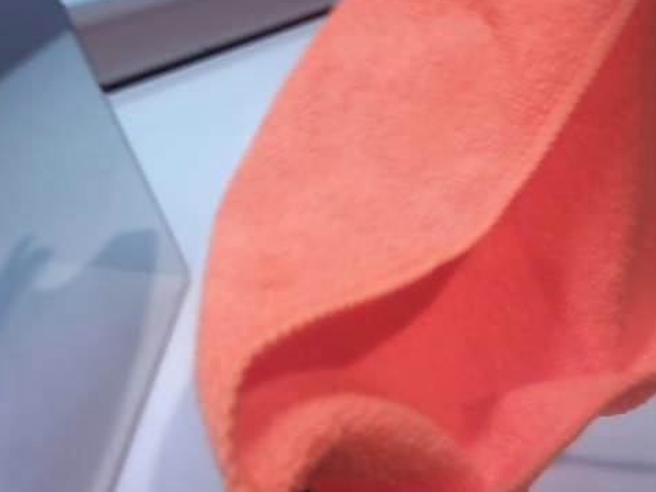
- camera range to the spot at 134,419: 330mm.
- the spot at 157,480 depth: 311mm.
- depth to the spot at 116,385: 301mm.
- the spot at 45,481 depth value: 249mm.
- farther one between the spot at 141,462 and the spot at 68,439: The spot at 141,462.
